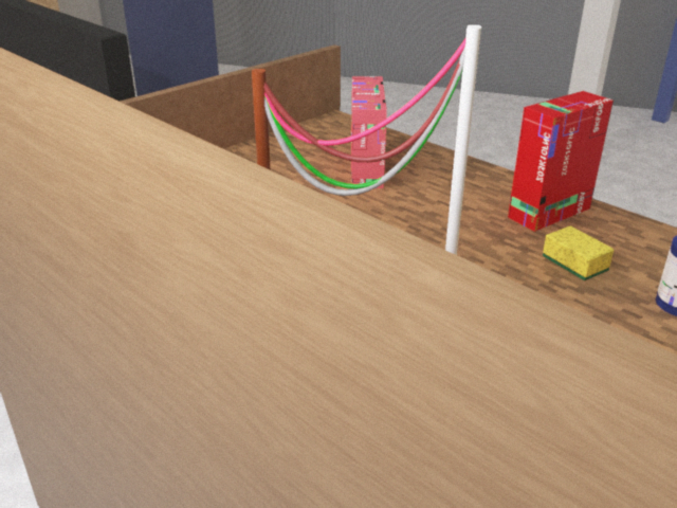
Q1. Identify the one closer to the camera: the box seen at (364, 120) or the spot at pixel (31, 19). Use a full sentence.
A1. Of the box seen at (364, 120) and the spot at pixel (31, 19), the camera is closer to the box seen at (364, 120).

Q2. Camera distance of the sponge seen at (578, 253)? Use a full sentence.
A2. Along the camera's viewing axis, the sponge seen at (578, 253) is 107.5 centimetres out.

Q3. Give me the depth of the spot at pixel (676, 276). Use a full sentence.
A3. The camera is separated from the spot at pixel (676, 276) by 98.1 centimetres.

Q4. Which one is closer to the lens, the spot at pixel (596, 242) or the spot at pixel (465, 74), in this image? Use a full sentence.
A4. Out of the spot at pixel (596, 242) and the spot at pixel (465, 74), closest to the camera is the spot at pixel (465, 74).

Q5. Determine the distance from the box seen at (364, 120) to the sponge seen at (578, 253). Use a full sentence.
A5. The 3D distance between the box seen at (364, 120) and the sponge seen at (578, 253) comes to 45.2 centimetres.

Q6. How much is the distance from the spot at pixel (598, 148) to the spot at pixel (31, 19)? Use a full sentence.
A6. Measured in 3D, the distance from the spot at pixel (598, 148) to the spot at pixel (31, 19) is 154.6 centimetres.

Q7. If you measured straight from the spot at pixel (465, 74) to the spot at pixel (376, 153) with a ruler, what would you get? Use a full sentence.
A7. The Euclidean distance from the spot at pixel (465, 74) to the spot at pixel (376, 153) measures 51.2 centimetres.

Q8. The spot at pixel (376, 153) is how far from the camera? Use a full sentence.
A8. Measured from the camera, the spot at pixel (376, 153) is 131.6 centimetres away.

